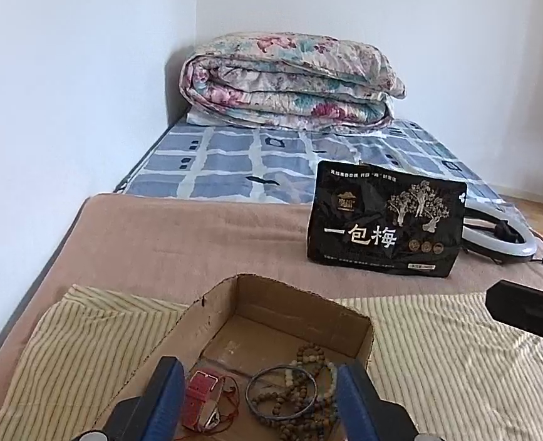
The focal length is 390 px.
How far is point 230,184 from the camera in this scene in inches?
32.29

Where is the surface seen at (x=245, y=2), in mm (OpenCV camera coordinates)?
(-101, -950, 1486)

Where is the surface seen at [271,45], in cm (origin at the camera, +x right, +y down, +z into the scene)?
(0.4, -56.2, 114.8)

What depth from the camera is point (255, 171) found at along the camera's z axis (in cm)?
90.1

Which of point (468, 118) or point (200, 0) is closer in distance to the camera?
point (200, 0)

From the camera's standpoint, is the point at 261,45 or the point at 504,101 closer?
the point at 261,45

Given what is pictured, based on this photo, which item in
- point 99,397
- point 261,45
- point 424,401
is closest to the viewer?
point 99,397

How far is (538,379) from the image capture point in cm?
38.2

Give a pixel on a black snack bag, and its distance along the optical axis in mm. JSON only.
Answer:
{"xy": [385, 229], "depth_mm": 557}

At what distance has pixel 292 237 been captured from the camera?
0.63 meters

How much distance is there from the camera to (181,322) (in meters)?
0.35

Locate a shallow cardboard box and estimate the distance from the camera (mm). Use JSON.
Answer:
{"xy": [354, 329], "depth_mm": 391}

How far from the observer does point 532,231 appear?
0.77m

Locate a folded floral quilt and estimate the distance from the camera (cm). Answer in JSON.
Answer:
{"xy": [288, 82], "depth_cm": 121.4}

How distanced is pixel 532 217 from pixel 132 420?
2180mm

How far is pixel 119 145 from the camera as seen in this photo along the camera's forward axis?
819 mm

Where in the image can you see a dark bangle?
[280, 392]

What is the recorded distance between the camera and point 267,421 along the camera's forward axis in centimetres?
32.1

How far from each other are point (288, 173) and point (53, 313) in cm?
61.1

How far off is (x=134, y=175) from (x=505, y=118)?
1.82m

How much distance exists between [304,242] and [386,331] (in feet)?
0.71

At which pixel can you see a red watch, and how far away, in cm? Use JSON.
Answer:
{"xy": [201, 390], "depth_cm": 28.7}
